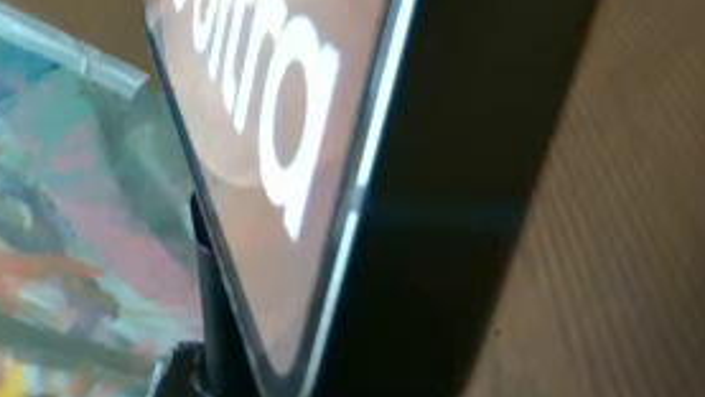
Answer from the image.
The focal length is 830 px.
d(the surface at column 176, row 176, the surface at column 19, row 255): 24 cm
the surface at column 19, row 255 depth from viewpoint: 100 cm
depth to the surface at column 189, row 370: 9 cm
